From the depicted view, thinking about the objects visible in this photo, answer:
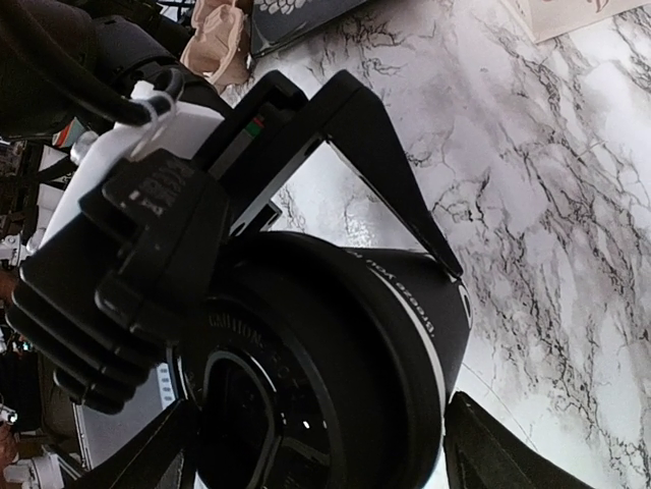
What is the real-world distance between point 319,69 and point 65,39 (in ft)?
0.731

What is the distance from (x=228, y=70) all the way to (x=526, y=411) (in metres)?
0.353

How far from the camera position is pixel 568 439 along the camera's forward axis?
136 mm

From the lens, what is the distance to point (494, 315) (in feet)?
0.575

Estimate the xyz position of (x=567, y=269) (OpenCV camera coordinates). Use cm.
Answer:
(13.4, 1.5, 15.5)

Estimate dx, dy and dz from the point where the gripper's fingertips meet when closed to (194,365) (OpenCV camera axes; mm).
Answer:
(-39, -14, 7)

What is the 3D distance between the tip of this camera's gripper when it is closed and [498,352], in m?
0.126

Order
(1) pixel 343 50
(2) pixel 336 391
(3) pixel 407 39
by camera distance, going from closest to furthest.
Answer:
1. (2) pixel 336 391
2. (3) pixel 407 39
3. (1) pixel 343 50

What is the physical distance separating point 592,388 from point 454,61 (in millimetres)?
221

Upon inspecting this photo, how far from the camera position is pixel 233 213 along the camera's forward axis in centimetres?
11.4

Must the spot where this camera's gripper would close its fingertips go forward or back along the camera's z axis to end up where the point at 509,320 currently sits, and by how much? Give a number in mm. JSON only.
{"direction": "forward", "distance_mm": 77}

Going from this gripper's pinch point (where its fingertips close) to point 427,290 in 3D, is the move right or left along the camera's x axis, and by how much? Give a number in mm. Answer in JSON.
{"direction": "right", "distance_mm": 34}

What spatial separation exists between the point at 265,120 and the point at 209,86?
0.051 meters

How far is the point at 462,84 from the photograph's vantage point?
20.3cm

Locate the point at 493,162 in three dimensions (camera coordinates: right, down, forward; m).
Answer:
(0.105, -0.047, 0.187)

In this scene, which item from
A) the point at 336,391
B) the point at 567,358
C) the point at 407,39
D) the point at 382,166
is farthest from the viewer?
the point at 407,39

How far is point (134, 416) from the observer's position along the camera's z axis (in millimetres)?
391

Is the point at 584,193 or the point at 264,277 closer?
the point at 264,277

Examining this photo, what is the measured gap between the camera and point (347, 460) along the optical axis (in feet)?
0.226

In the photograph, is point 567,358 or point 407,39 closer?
point 567,358

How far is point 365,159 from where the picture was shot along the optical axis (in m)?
0.111

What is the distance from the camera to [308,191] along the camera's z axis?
0.264 metres

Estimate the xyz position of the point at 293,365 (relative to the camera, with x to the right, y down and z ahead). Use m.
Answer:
(-0.006, 0.029, 0.079)

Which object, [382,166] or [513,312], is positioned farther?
[513,312]

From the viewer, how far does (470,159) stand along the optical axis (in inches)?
7.70

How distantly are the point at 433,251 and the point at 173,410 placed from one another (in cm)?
10.1

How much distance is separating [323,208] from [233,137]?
0.475 ft
